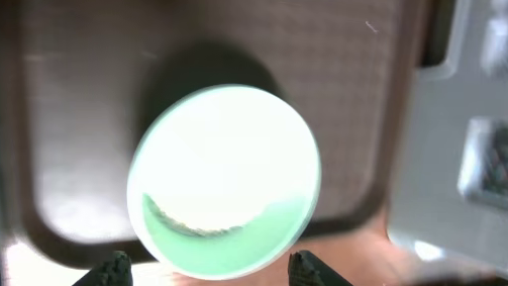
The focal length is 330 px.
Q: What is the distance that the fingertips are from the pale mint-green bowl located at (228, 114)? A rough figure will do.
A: roughly 0.15 m
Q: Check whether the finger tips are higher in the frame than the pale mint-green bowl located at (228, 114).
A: no
